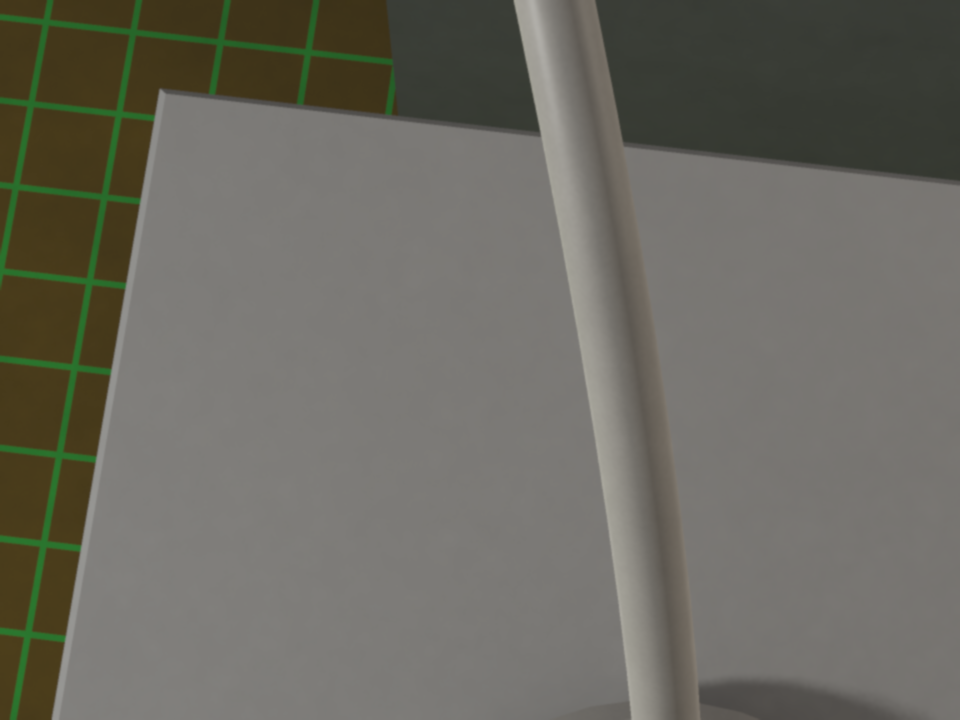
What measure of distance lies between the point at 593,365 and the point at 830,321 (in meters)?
0.299

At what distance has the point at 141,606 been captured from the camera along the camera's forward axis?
0.745 m

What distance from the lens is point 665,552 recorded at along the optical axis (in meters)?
0.493

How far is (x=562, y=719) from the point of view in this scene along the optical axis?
0.722 meters

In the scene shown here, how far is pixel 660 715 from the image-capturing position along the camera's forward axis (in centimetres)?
52.3

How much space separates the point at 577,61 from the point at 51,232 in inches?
48.14

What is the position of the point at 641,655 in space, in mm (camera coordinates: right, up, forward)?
(26, -47, 511)

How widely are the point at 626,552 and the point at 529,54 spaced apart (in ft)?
0.274

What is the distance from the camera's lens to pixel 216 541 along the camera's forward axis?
0.750 m

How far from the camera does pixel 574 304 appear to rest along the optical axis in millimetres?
471

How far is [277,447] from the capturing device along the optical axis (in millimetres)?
756

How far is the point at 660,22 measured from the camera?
143.9 centimetres

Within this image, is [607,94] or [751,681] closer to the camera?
[607,94]

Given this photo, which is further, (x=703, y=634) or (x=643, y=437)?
(x=703, y=634)

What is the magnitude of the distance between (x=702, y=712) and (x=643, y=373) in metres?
0.261

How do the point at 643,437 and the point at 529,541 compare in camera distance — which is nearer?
the point at 643,437

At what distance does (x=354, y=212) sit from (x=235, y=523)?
0.082m

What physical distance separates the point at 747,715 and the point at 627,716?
28 millimetres

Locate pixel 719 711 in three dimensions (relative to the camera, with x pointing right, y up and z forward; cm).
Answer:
(5.4, -8.0, 72.2)

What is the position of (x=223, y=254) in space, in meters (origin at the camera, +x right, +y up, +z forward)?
(-0.062, 0.026, 0.771)

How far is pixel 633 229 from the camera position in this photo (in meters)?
0.465
